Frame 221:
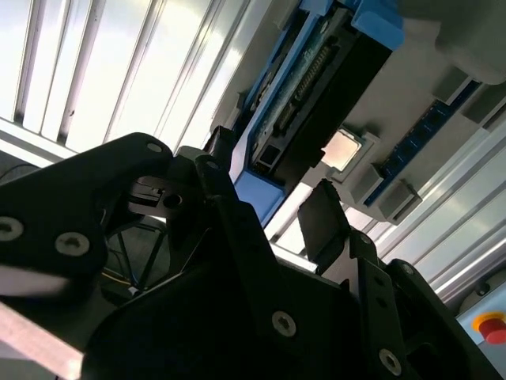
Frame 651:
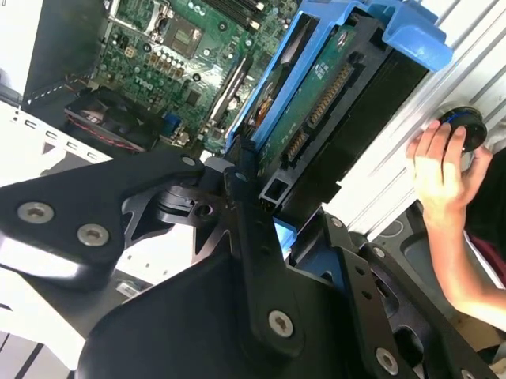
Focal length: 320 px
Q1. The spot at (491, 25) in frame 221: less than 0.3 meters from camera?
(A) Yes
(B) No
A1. A

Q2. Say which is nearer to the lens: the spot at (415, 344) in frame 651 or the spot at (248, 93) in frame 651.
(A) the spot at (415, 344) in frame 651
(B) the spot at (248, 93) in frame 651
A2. A

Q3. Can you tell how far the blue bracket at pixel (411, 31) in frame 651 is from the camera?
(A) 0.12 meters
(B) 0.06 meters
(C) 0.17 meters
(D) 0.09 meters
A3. D

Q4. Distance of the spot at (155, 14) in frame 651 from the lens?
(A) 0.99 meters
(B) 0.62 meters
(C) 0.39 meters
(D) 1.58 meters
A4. C

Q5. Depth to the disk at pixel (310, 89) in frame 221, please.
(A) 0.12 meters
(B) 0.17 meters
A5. A

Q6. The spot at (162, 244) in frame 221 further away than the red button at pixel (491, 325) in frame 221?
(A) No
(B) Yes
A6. B

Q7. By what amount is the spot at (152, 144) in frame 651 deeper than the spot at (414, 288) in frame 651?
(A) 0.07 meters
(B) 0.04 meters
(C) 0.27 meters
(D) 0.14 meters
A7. C

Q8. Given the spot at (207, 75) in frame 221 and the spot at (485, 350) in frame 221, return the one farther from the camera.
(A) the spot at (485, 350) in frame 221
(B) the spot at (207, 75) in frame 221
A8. A

